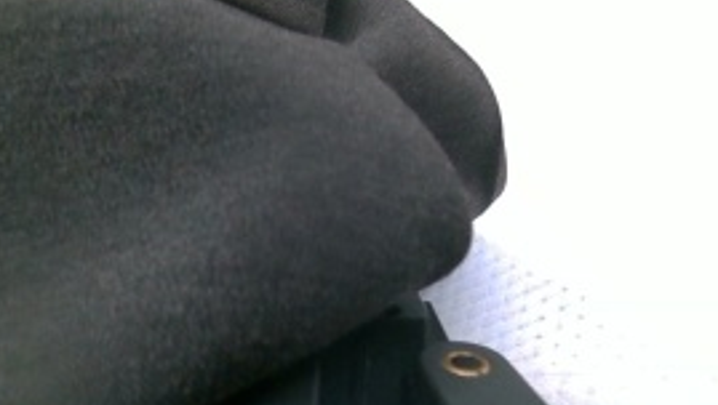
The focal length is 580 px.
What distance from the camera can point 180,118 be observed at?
0.066 m

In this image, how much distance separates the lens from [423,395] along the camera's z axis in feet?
0.236

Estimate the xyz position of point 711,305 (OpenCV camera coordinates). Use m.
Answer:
(0.117, 0.035, 0.210)

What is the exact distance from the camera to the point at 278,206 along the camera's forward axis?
62mm

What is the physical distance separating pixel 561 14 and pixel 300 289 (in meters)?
0.329

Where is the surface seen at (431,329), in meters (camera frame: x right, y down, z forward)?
(0.010, 0.019, 0.087)

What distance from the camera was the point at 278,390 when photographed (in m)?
0.067

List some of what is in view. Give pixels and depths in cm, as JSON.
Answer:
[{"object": "garment", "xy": [52, 185], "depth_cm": 6.1}]

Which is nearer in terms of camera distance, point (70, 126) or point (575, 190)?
point (70, 126)

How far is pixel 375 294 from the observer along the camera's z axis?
6.8 centimetres

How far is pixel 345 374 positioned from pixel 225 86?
44 mm

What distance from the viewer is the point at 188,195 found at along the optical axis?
62 millimetres

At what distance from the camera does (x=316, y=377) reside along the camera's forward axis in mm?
70

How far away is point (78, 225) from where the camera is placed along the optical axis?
6.0cm

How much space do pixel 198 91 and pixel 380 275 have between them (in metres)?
0.030

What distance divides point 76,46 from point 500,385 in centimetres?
6.4

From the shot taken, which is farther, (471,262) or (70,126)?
(471,262)
